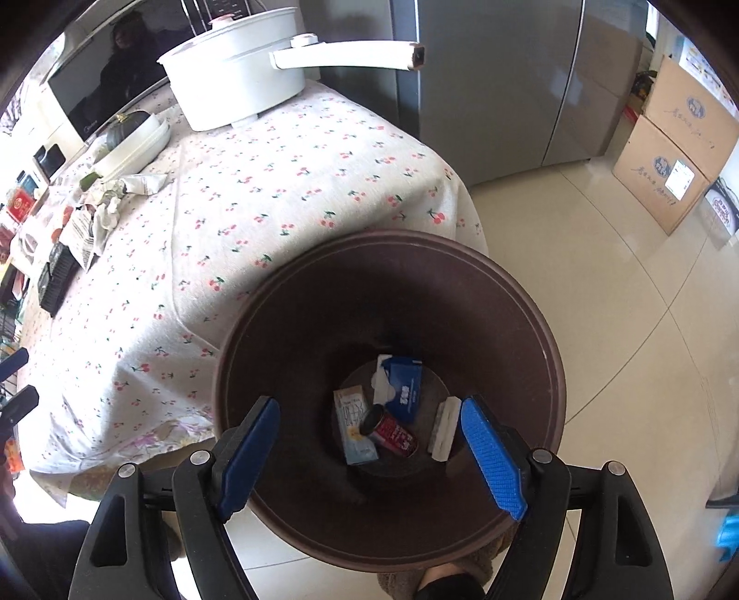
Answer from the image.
Tell me the width of the red can at (390,434) in the real world. A rough figure will do.
=> 4 centimetres
Roughly how far is the bin at (287,323) from the blue packet at (404,385) in the actual scene? A rough figure will do.
=> 21 centimetres
